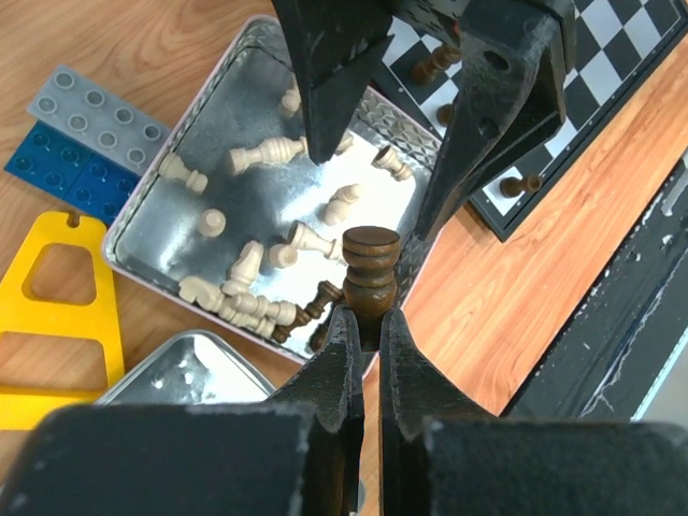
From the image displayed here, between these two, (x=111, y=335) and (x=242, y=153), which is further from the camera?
(x=242, y=153)

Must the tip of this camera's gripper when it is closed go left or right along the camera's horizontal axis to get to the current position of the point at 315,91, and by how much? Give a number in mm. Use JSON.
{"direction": "left", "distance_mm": 21}

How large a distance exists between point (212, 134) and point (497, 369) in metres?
0.286

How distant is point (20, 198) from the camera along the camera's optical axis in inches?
11.22

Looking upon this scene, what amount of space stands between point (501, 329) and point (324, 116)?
252 millimetres

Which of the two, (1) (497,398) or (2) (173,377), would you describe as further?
(1) (497,398)

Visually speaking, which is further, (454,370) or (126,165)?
(454,370)

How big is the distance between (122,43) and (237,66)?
2.75 inches

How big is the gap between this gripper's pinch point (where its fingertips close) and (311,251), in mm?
180

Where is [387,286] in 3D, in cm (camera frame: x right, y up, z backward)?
(1.3, -0.8, -13.2)

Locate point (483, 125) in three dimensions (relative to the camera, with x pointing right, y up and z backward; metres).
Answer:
(0.046, 0.044, -0.152)

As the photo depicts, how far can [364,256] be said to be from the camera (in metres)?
0.126

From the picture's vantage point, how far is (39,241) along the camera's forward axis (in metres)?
0.273

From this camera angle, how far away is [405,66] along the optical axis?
0.336 m

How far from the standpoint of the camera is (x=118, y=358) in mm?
284

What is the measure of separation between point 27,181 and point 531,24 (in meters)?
0.272

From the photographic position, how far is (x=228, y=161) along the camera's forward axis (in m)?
0.316

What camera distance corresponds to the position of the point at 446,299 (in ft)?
1.208

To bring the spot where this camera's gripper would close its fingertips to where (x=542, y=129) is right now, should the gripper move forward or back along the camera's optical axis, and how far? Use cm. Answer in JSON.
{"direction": "forward", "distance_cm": 4.2}

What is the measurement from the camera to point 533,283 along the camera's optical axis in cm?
39.4

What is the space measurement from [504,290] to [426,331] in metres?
0.081

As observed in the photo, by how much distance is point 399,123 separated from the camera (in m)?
0.317

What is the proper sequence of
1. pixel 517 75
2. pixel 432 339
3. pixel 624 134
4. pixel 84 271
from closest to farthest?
pixel 517 75 → pixel 84 271 → pixel 432 339 → pixel 624 134

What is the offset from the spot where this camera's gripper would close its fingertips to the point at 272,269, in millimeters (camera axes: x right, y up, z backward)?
(-57, 11, -173)

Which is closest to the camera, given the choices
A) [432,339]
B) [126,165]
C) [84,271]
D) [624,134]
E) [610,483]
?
[610,483]

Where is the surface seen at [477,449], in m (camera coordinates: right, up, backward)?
(0.009, -0.014, -0.032)

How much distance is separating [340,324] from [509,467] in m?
0.094
